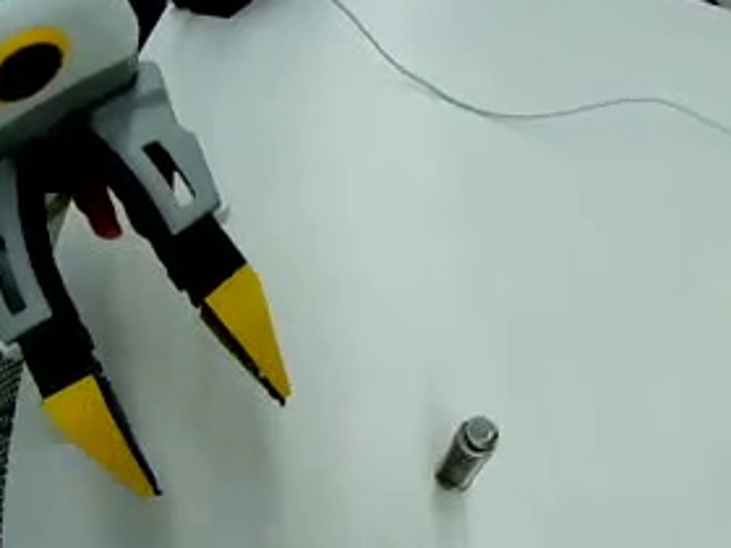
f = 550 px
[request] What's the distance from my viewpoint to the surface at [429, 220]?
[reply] 32.3 cm
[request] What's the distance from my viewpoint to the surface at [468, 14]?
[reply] 49.2 cm
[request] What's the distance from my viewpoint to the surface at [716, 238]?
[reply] 33.5 cm
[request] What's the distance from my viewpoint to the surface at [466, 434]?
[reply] 18.6 cm
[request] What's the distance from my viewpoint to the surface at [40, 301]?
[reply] 15.9 cm
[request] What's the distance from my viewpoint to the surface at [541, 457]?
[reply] 23.9 cm
